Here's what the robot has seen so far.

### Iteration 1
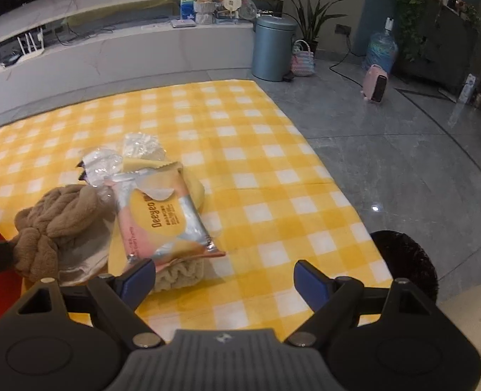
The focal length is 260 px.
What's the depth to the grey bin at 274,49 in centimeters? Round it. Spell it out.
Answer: one hundred forty centimetres
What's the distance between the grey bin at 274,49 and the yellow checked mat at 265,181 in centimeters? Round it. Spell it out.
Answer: one hundred thirty-seven centimetres

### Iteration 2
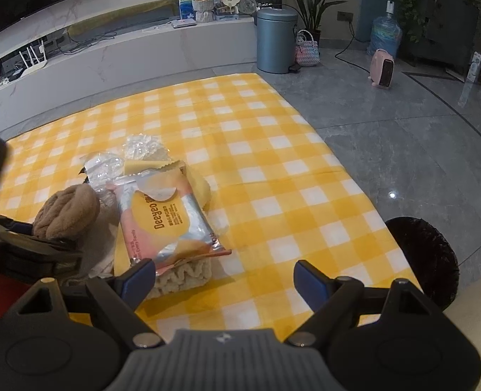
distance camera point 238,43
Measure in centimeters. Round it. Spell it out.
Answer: one hundred fifty-one centimetres
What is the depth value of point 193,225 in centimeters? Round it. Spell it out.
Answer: twenty-two centimetres
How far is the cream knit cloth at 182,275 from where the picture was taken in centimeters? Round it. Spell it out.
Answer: twenty-two centimetres
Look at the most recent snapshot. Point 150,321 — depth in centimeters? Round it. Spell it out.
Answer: twenty-two centimetres
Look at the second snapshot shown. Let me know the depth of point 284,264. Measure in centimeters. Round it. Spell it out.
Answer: twenty-six centimetres

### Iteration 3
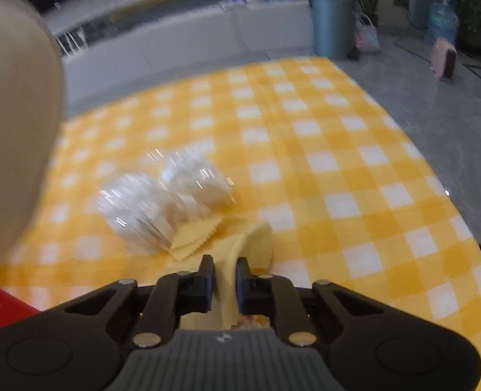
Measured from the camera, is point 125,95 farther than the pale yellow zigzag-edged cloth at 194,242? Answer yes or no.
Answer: yes
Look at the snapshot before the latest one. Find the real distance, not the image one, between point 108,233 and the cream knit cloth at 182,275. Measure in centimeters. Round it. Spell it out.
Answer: nine centimetres
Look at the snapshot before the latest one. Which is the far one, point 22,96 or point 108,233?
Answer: point 22,96

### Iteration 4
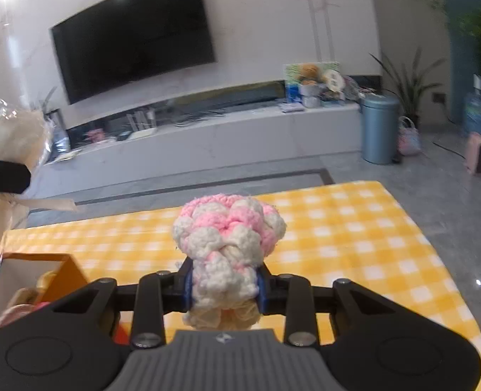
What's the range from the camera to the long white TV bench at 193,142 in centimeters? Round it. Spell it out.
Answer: one hundred sixty-seven centimetres

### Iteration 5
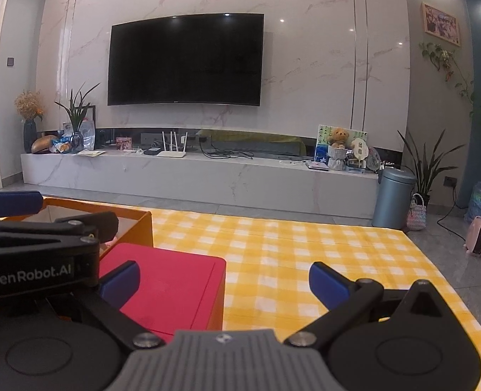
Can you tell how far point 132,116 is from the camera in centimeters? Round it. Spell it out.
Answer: one hundred ninety-five centimetres
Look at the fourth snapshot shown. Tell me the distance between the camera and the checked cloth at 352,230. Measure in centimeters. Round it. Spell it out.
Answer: forty-two centimetres
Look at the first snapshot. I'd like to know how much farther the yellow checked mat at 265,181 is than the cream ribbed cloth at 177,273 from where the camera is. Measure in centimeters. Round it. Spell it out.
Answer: thirteen centimetres
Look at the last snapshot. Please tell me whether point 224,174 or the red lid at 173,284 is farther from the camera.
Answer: point 224,174
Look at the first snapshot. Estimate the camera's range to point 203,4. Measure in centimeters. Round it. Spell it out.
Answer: one hundred thirty-four centimetres
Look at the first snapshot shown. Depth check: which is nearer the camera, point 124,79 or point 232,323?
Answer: point 232,323
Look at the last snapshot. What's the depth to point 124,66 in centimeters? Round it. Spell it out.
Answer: one hundred seventy-three centimetres
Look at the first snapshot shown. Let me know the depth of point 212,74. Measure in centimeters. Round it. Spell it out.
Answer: one hundred fifty-five centimetres
